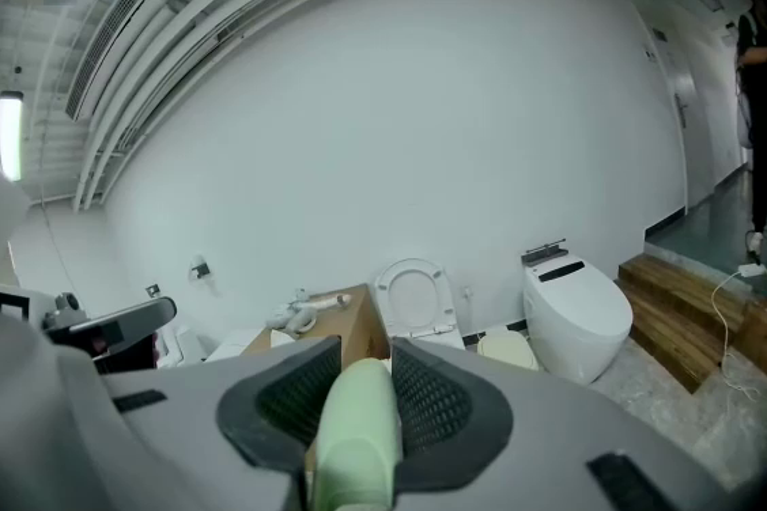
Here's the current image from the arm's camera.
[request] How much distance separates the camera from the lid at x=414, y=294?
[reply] Maybe 38.8 inches.
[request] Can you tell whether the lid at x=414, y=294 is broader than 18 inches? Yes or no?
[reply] No
